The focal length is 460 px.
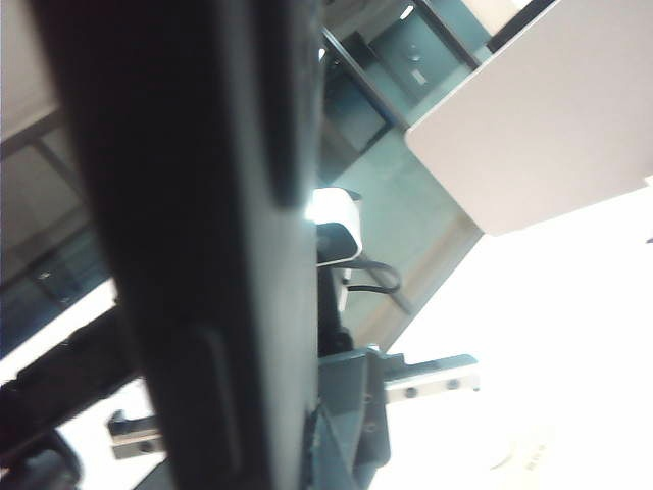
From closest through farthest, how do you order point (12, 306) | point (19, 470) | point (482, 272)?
point (19, 470), point (482, 272), point (12, 306)

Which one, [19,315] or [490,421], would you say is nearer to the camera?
[490,421]

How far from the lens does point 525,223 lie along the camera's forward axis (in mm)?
1021

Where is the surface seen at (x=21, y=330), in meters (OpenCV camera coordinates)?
(-2.232, 0.623, 3.347)

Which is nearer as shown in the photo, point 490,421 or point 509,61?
point 490,421

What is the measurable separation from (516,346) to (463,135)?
17.45 inches

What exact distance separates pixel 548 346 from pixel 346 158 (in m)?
3.374

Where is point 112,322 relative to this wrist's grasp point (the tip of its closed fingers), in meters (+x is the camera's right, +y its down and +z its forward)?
(-0.139, 0.016, 0.218)

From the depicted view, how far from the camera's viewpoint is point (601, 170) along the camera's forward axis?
0.801 m

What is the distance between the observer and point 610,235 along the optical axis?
0.775 m

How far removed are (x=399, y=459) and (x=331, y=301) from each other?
51.7 cm

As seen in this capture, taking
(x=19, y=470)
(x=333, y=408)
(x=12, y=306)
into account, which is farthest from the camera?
(x=12, y=306)

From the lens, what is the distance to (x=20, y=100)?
2942mm

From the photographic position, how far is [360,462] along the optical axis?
0.705 ft

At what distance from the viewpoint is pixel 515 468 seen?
0.423m

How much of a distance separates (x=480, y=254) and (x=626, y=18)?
2.142 feet

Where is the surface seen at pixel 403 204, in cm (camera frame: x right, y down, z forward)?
(60.6, -33.1, 394.4)

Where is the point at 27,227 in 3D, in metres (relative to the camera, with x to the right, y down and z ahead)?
(-2.180, -0.117, 3.328)

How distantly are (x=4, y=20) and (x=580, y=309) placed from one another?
11.674 ft

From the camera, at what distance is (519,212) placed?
101.1 cm

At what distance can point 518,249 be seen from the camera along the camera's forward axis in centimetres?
101.2

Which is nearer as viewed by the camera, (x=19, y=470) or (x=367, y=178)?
(x=19, y=470)

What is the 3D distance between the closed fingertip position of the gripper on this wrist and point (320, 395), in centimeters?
10.0

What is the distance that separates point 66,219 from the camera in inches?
131.60

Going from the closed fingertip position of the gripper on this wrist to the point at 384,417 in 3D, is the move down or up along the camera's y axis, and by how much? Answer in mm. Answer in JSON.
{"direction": "down", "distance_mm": 43}

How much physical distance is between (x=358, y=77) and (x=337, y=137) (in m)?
0.518

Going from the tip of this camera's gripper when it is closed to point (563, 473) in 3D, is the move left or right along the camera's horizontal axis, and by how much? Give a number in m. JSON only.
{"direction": "right", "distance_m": 0.202}
